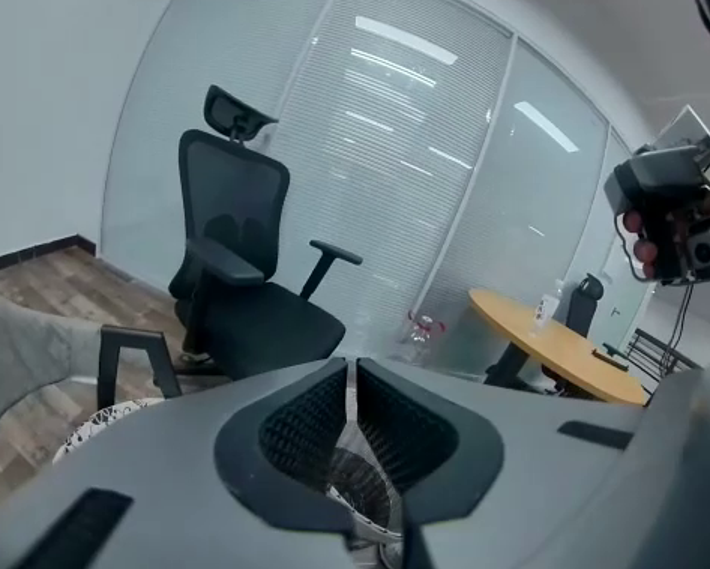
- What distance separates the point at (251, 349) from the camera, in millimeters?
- 624 millimeters.
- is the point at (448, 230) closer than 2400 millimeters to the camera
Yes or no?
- yes
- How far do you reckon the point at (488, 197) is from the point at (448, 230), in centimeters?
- It's about 32.1 centimeters.
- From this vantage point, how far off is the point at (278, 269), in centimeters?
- 126.2 centimeters, roughly.
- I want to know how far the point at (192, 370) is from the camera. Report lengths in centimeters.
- Estimated at 79.0 centimeters.
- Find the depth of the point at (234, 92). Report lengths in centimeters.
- That's 85.1 centimeters.
